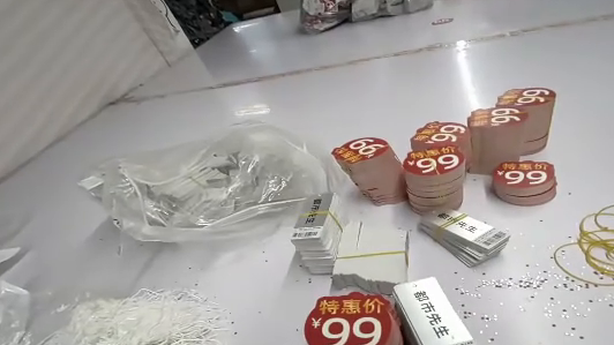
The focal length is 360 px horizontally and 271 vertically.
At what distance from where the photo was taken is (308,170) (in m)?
0.529

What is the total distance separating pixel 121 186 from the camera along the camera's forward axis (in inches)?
16.25

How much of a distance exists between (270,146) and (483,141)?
26.6 cm

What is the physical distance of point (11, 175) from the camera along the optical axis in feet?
3.404

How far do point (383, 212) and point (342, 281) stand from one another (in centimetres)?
14.7

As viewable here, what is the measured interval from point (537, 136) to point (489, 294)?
291 millimetres

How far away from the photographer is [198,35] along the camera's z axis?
108.08 inches

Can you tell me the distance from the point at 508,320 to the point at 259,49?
3144mm

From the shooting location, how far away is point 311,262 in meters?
0.375

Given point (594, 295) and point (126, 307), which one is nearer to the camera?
point (594, 295)

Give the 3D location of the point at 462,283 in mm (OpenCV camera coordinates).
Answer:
(151, 140, 318)

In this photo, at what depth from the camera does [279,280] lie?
0.397m

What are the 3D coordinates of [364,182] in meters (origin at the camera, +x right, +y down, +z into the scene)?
(0.072, 0.016, 0.452)

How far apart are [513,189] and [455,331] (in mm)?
247

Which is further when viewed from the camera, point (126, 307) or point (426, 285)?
point (126, 307)

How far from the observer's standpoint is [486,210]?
1.338 feet

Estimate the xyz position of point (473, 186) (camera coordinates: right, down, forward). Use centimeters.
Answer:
(21.4, 2.1, 45.5)

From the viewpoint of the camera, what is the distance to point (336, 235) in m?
0.384

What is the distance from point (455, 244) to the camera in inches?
13.95

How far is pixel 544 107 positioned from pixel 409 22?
1.072m
